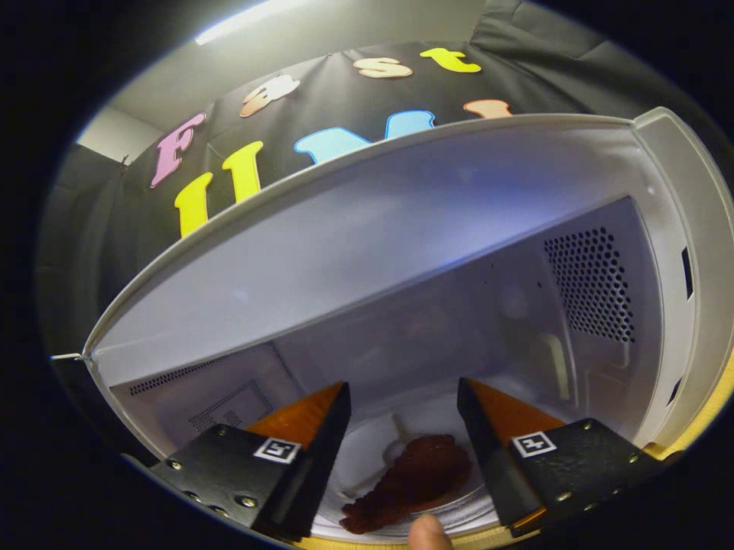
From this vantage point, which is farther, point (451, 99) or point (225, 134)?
point (225, 134)

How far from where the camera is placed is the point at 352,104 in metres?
0.513

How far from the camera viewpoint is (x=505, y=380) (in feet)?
0.768

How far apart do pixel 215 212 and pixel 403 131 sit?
485 millimetres

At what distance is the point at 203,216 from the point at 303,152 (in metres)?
0.298

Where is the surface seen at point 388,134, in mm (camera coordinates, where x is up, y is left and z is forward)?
(365, -34, 481)

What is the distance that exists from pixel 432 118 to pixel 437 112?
1.45 inches

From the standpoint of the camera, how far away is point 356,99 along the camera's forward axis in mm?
516

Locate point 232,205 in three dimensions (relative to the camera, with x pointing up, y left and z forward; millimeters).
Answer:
(186, 320, 504)

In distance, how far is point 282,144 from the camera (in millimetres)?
513

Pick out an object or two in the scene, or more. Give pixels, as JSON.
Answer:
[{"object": "lit strip lamp", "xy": [242, 19]}, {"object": "microwave", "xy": [380, 229]}, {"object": "white turntable plate", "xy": [372, 443]}]

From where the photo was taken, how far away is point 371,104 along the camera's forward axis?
506mm

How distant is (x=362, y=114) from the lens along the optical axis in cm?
50.2

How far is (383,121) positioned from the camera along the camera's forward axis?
19.27 inches

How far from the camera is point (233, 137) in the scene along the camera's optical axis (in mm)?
552

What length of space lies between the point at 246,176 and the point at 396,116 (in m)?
0.391
